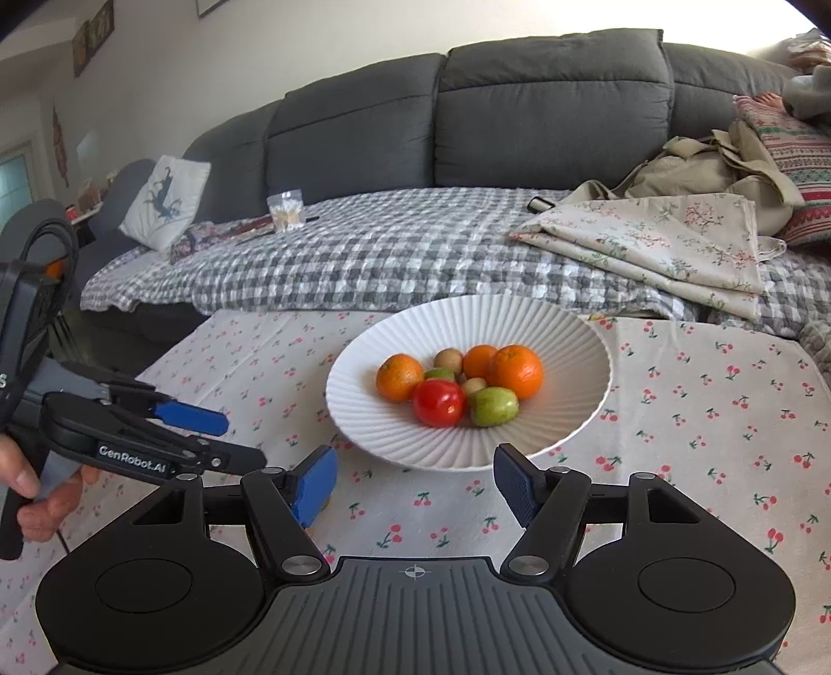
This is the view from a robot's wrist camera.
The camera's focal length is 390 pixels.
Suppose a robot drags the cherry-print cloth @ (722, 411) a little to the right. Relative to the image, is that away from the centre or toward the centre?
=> away from the centre
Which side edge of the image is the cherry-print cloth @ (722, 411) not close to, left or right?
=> left
